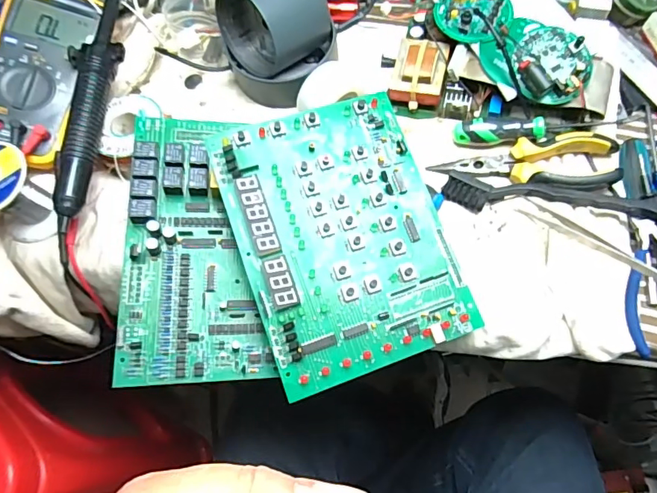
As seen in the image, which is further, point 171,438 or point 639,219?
point 171,438

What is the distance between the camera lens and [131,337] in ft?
1.21

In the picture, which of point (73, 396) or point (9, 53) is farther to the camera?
point (73, 396)

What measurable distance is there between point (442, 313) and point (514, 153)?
0.16 m

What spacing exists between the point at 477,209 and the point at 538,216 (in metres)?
0.05

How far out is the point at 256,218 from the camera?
1.211 ft

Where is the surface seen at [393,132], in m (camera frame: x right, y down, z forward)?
(0.056, -0.097, 0.403)

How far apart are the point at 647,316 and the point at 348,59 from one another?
1.199 ft

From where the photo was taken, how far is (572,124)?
0.42 meters

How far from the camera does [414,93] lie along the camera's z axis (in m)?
0.44

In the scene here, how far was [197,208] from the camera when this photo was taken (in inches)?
16.20

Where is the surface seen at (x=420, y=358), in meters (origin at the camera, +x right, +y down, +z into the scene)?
(0.174, 0.213, 0.897)

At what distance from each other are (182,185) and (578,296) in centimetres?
33.4

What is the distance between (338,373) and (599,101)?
32.1 centimetres

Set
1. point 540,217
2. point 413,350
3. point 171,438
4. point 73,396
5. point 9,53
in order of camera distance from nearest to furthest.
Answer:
point 413,350 < point 540,217 < point 9,53 < point 73,396 < point 171,438

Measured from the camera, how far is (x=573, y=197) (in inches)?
15.34

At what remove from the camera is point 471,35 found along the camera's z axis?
423 millimetres

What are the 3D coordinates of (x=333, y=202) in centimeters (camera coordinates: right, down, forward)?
(0.4, -3.5, 38.4)

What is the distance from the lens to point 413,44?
0.44m

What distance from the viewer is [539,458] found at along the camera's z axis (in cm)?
50.7

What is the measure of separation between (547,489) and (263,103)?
0.49 m

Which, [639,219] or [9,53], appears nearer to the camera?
[639,219]

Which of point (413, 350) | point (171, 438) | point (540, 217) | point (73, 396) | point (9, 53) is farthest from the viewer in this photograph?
point (171, 438)
